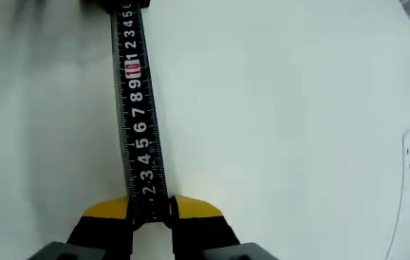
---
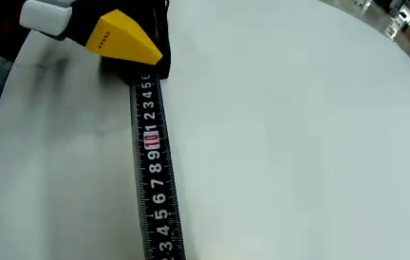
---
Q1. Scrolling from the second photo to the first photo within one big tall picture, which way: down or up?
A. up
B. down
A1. B.

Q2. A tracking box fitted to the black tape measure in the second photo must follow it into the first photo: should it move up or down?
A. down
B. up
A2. B.

